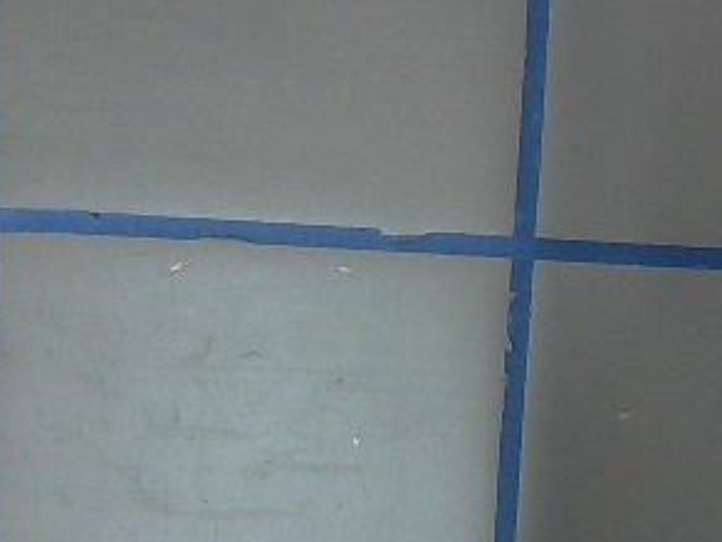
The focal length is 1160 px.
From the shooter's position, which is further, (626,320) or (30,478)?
(30,478)

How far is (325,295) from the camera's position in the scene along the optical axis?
52.6 centimetres

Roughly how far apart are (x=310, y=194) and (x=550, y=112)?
112 millimetres

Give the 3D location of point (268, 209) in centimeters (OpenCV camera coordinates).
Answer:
(-4.0, -2.7, 52.6)

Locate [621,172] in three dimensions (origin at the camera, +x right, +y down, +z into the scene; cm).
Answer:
(11.6, -4.4, 50.7)

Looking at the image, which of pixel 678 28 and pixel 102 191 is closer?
pixel 678 28

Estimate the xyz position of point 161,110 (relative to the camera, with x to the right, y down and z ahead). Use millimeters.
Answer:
(-86, -70, 528)

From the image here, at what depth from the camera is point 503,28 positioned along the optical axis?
0.509m

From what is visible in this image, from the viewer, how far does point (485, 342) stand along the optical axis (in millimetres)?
520

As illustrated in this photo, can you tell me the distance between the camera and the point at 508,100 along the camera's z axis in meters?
0.511

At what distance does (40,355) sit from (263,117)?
146 mm

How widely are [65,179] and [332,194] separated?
11.7 cm

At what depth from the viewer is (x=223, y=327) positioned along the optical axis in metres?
0.532

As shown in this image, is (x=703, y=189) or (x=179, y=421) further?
(x=179, y=421)

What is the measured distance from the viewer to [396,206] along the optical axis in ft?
1.706

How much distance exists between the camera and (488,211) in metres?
0.515

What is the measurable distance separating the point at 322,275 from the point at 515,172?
9.8 centimetres

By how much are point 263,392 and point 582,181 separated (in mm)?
172

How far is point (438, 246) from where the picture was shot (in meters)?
0.519

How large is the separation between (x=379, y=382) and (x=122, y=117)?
6.36 inches

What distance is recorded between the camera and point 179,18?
52.5cm
